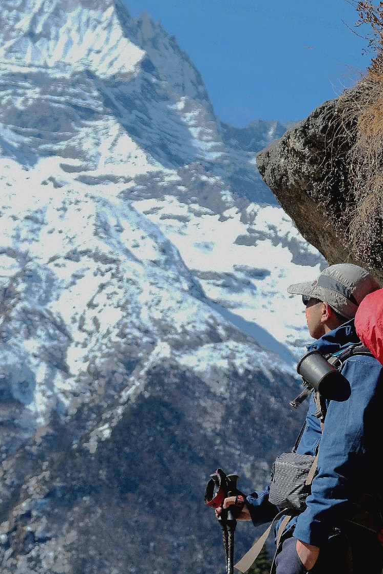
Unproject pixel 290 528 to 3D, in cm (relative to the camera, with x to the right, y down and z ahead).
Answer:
(49, 120, 428)

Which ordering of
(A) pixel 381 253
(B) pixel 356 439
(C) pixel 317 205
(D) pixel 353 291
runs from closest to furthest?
(B) pixel 356 439 → (D) pixel 353 291 → (A) pixel 381 253 → (C) pixel 317 205

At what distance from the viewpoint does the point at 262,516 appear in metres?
4.96

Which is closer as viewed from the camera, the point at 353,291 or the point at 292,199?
the point at 353,291

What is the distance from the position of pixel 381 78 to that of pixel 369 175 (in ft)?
2.28

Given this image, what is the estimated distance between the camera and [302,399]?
4733 millimetres

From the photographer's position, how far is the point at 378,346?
13.4 ft

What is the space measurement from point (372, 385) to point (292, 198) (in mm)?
3403

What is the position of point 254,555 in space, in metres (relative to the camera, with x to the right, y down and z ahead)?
(0.37, 1.55, 4.95)

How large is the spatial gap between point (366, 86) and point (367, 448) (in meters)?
3.11

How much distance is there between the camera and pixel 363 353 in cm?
409

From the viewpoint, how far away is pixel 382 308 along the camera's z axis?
413cm

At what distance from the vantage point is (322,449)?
3.92 meters

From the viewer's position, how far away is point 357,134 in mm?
6013

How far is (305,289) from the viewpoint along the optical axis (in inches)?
187

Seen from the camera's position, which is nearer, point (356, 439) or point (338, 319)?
point (356, 439)

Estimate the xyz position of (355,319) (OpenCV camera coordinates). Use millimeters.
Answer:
(807, 161, 4295)

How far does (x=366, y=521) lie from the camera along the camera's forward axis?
3947mm

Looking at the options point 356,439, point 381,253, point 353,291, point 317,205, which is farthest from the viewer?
point 317,205

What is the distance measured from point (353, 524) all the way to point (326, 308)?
1.13 m

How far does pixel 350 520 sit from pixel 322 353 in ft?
2.79

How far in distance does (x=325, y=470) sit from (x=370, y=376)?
475 mm
